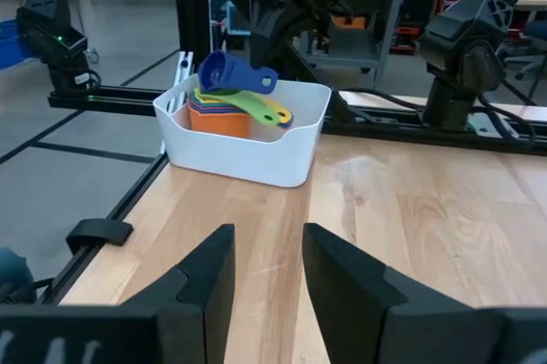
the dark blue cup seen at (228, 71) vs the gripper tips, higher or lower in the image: higher
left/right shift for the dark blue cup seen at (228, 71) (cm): 1.9 left
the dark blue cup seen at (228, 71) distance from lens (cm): 39.1
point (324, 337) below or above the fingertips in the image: below
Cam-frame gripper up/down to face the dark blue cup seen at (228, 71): up
